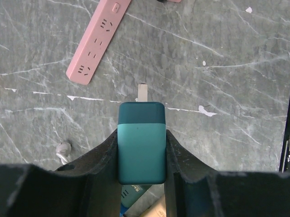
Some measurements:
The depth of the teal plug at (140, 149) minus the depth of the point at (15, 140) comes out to -0.423 metres.
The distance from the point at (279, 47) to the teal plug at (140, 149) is 0.300 metres.
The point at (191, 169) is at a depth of 0.075 metres.
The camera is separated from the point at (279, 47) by 0.288 metres.
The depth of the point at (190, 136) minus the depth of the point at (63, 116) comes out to -0.117 metres.
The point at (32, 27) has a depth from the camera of 0.497 metres.
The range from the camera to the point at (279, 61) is 0.289 metres.
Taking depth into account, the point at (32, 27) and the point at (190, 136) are 0.465 metres apart.
